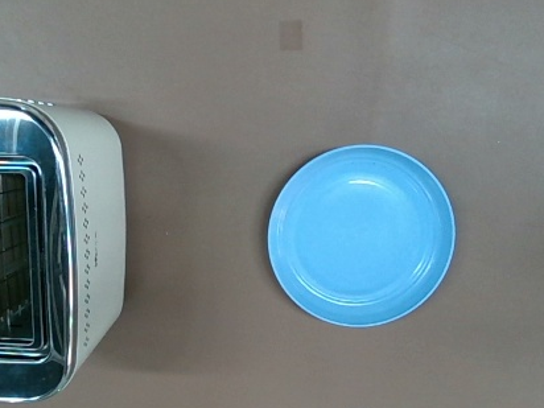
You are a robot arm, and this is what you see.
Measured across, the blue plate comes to 8 inches.
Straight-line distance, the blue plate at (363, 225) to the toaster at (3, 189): 14 inches.
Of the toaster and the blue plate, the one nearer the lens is the toaster.
